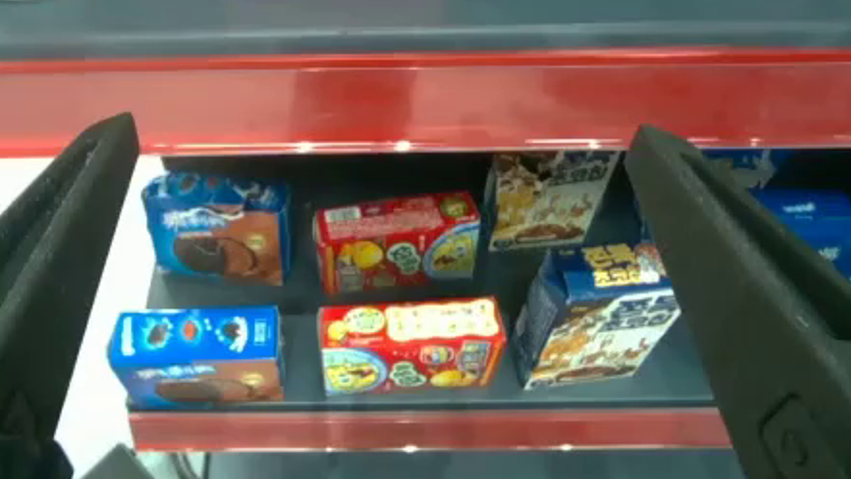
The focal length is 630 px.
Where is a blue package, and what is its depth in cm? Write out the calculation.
Pixel: (192, 356)
Opposite edges: (109, 360), (278, 356)
Size in pixels = sqrt((278 - 109)**2 + (360 - 356)**2) = 169 px
Real size ~ 13.5 cm
Depth = focal length * real size / size in pixels = 630 * 13.5 / 169 = 50.3 cm
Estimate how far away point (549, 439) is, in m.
0.57
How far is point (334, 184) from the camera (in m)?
0.64
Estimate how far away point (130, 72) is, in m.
0.24
